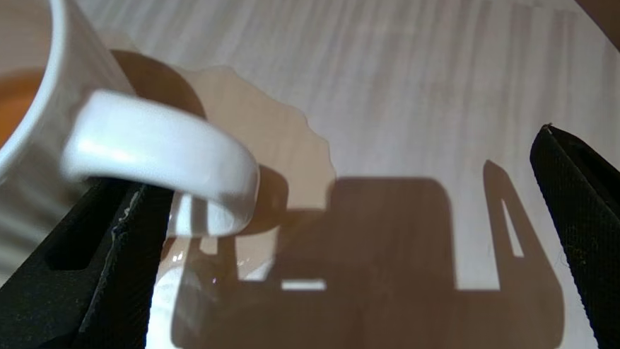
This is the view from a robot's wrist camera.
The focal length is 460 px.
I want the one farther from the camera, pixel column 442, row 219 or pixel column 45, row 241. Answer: Pixel column 442, row 219
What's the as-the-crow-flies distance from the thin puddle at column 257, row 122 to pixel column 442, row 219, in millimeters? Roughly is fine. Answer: About 82 mm
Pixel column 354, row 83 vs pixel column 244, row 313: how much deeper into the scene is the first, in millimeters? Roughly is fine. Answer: About 32 mm
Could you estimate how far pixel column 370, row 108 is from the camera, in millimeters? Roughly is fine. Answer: About 188 mm
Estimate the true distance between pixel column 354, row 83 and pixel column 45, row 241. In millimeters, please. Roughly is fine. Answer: About 139 mm
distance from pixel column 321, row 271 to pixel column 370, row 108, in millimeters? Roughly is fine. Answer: About 69 mm
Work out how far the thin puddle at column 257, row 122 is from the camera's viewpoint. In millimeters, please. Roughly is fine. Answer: About 187 mm
